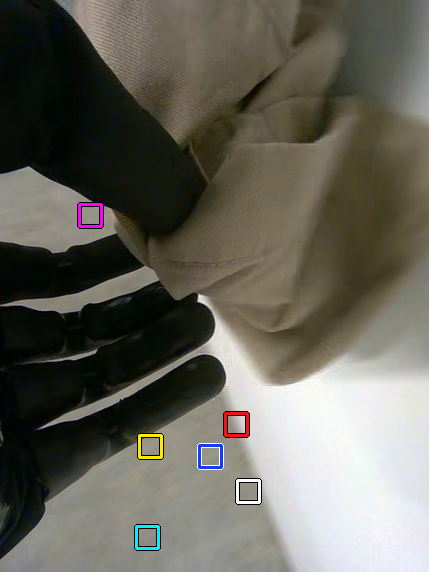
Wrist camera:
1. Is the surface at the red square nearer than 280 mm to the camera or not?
no
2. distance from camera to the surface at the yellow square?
588 mm
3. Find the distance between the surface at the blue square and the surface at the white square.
91 mm
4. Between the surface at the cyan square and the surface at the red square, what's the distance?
223 mm
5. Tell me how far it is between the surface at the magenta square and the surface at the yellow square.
431 mm
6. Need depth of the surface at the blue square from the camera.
610 mm
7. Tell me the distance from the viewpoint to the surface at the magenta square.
667 mm
